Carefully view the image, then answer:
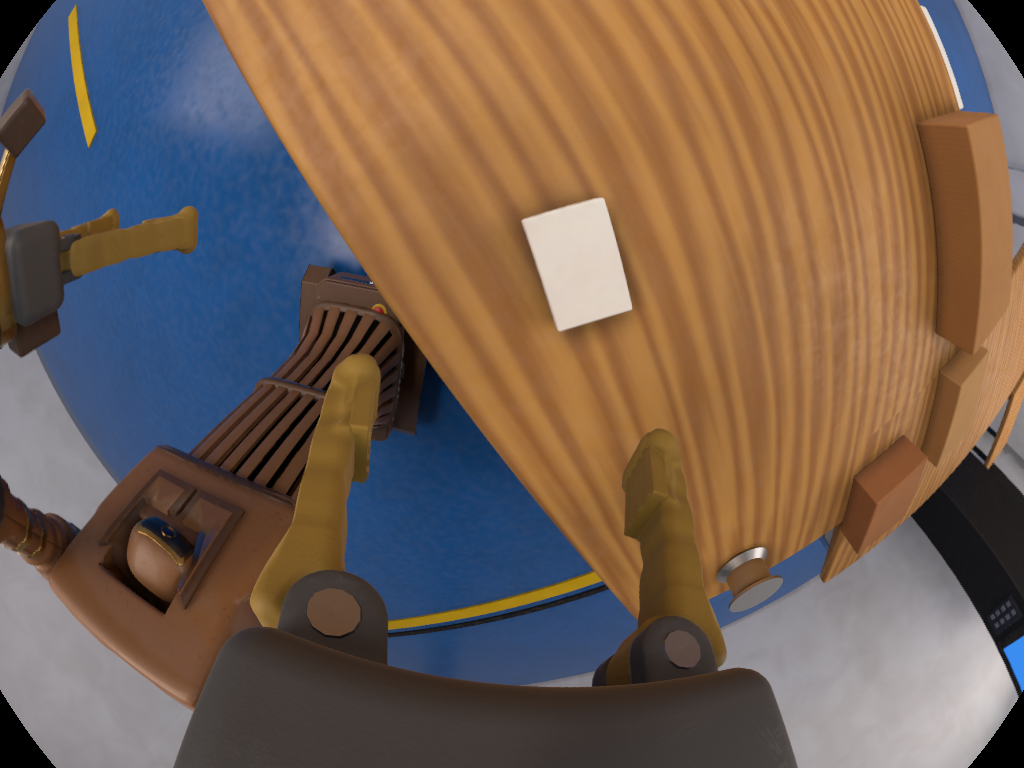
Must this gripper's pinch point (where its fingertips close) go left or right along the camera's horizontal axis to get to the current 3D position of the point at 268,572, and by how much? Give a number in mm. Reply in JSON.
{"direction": "left", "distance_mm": 43}

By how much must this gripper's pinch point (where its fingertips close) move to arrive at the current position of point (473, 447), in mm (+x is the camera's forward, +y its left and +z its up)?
(1301, 156, -242)

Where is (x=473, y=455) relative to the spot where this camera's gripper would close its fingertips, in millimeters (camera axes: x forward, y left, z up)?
(1321, 158, -279)

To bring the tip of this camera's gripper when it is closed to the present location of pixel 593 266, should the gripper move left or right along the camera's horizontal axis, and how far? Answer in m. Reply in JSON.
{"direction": "right", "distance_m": 0.087}

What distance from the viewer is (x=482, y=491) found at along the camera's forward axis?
5.095 ft

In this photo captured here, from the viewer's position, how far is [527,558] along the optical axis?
1801mm

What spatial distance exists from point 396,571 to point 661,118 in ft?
7.580

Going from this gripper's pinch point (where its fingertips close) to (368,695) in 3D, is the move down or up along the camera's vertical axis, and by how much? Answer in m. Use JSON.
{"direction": "down", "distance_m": 0.020}

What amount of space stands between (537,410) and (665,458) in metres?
0.366

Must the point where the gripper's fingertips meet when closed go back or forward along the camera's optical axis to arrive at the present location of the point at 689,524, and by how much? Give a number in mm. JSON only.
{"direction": "back", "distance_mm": 43}

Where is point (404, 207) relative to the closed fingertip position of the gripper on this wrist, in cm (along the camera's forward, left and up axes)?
(22.5, 12.1, 21.5)

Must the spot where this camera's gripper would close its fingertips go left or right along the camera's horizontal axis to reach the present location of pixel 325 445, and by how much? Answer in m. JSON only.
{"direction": "left", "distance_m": 0.047}

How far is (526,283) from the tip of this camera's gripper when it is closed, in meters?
0.300

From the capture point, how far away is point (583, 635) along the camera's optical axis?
2.368 m

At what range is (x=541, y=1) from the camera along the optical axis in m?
0.239

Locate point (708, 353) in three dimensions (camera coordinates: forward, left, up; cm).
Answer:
(44.4, -27.1, 4.2)

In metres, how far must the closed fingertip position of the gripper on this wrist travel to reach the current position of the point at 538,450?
0.392

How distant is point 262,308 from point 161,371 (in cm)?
92.6

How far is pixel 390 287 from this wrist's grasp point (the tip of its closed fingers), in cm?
33.3

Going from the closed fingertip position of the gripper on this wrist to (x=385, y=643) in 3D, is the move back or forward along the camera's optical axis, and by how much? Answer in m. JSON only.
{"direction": "back", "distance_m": 0.092}
